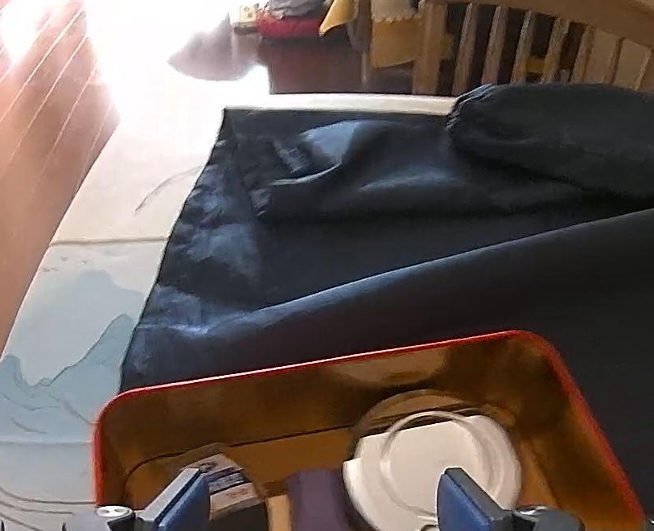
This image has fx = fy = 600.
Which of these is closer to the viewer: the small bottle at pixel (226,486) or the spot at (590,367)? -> The small bottle at pixel (226,486)
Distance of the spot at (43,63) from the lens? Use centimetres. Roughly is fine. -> About 227 centimetres
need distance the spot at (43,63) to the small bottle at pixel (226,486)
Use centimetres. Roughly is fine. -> About 255 centimetres
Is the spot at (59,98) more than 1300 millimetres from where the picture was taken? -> Yes
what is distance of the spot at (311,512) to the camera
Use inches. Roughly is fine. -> About 8 inches
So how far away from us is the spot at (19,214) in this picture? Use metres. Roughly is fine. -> About 1.52 metres
